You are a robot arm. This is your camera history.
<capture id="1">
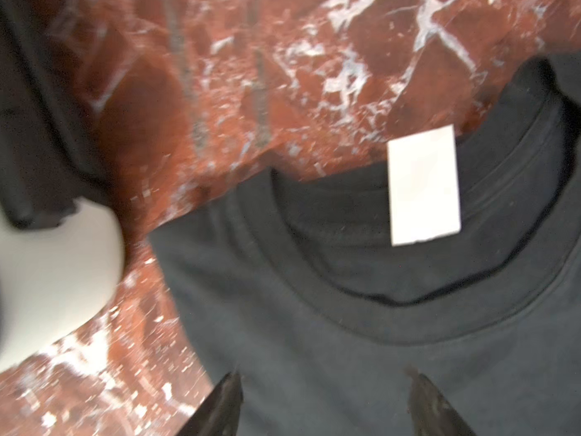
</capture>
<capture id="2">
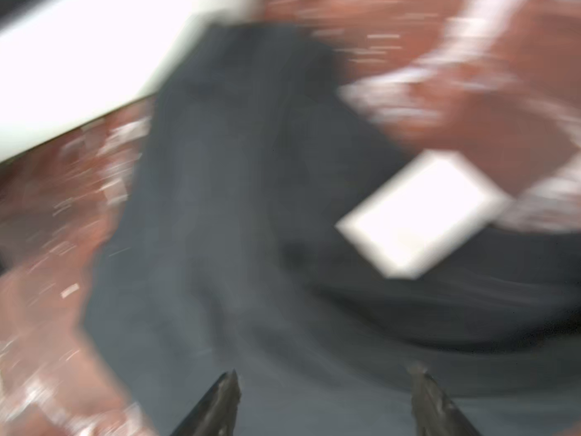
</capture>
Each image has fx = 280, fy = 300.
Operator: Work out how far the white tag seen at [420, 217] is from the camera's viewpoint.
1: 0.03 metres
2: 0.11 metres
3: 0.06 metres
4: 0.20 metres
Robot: 2
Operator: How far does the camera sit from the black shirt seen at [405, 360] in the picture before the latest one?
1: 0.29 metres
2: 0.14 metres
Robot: 2
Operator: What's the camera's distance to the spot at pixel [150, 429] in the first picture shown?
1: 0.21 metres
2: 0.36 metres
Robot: 1
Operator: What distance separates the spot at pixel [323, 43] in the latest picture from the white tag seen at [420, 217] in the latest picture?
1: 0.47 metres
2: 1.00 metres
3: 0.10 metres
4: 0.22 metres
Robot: 3
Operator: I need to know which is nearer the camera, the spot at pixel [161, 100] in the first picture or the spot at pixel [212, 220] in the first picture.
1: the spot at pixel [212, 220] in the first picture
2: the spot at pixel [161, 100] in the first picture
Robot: 1
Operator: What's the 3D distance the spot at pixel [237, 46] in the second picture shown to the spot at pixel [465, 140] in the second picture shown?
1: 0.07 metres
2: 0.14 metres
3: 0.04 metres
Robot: 2
